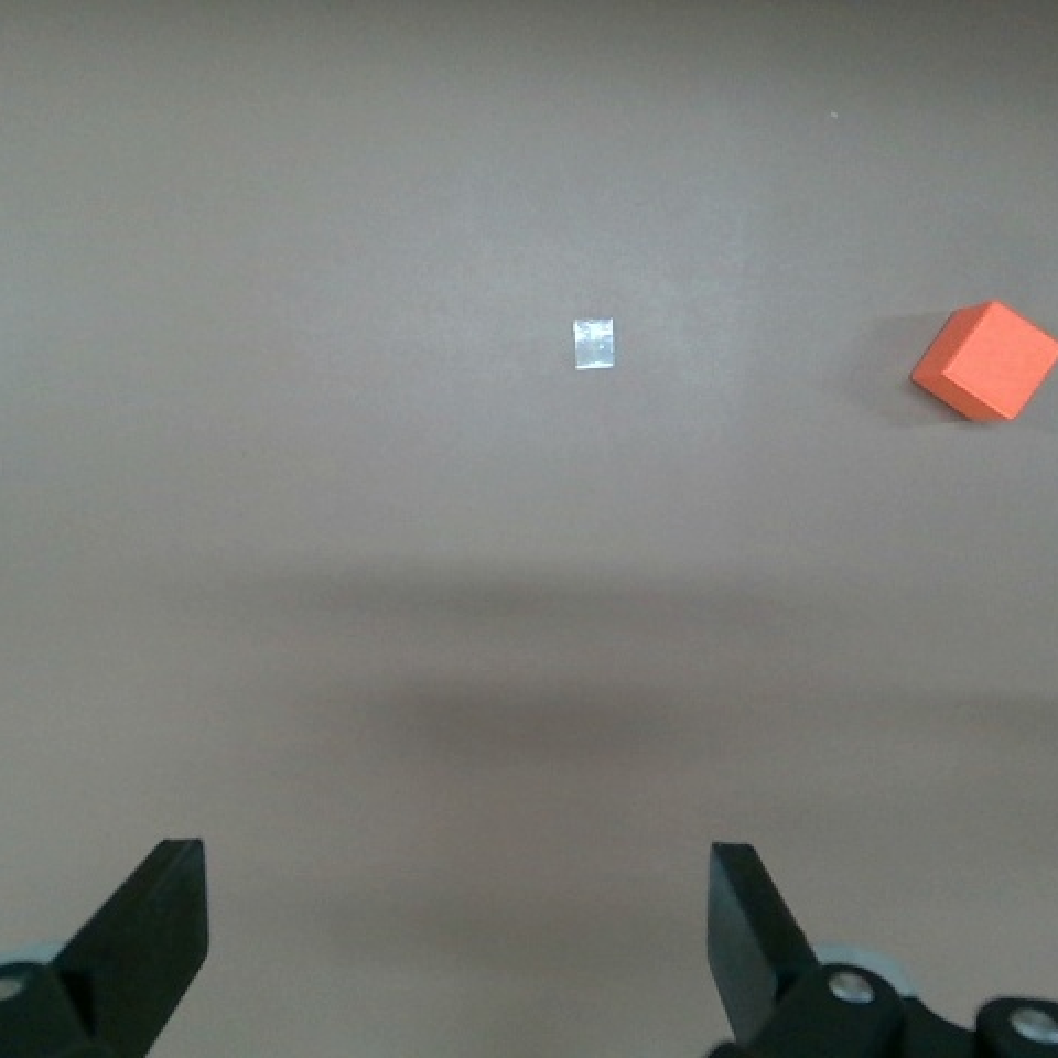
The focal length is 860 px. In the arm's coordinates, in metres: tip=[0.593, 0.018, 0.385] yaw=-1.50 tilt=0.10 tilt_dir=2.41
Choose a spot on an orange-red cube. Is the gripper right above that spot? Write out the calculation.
Orange-red cube: at (988, 358)
Where the gripper would land: (539, 540)
Error right in the image ≈ 0.255 m
Error up in the image ≈ 0.107 m
Image right, in the arm's axes = (cos(yaw), sin(yaw)) = (cos(-1.50), sin(-1.50)) = (0.071, -0.997)
Image up, in the arm's axes = (-sin(yaw), cos(yaw)) = (0.997, 0.071)
Move = error right · image right + error up · image up = 0.255 · (0.071, -0.997) + 0.107 · (0.997, 0.071) = (0.125, -0.247) m
Goal = tip + move = (0.593, 0.018) + (0.125, -0.247) = (0.718, -0.229) m
Length of the move = √(0.125² + (-0.247)²) = 0.277 m
Lined up (within 0.02 m)? 0.277 ≥ 0.02, so no
